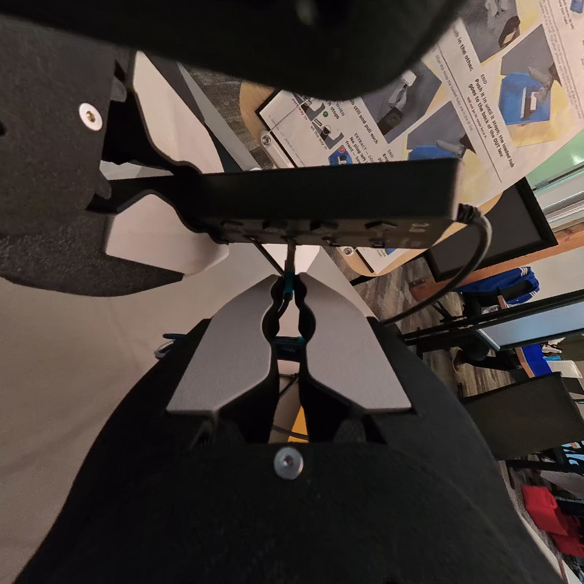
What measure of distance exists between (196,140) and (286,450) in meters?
0.127

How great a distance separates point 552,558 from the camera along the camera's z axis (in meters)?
1.046

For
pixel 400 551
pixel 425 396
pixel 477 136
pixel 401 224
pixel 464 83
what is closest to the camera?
pixel 400 551

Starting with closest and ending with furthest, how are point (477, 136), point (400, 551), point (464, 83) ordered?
1. point (400, 551)
2. point (464, 83)
3. point (477, 136)

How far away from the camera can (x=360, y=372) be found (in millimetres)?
74

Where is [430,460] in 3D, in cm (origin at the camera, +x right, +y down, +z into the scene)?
(3.1, 3.7, 5.4)

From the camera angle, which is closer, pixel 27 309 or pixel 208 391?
pixel 208 391

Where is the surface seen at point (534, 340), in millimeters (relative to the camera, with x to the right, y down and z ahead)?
(802, 162, 811)

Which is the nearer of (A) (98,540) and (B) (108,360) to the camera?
(A) (98,540)

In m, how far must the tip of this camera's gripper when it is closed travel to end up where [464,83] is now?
0.349

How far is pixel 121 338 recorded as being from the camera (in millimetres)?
259

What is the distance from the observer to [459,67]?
0.285 m

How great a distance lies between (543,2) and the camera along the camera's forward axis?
0.274 metres

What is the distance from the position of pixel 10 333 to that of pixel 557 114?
25.06 inches

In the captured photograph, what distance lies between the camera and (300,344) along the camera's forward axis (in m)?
0.149

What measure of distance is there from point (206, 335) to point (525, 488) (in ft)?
16.686

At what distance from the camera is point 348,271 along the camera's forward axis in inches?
84.57

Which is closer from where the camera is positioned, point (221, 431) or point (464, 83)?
point (221, 431)

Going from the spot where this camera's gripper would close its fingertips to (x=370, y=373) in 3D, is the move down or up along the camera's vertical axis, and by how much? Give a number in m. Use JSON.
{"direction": "down", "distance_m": 0.031}

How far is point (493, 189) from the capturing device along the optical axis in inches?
13.11

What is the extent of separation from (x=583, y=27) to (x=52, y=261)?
0.556 metres

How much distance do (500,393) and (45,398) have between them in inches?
54.81

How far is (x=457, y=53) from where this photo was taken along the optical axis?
280mm

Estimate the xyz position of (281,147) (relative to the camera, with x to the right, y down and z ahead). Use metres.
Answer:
(-0.015, -0.199, 0.338)

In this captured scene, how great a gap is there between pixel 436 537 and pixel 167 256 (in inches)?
4.50

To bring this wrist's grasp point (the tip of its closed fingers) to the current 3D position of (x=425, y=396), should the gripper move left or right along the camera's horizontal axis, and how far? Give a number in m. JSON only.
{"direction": "right", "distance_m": 0.038}

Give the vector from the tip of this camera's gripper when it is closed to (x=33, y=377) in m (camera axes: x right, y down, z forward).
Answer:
(-0.218, 0.080, 0.063)
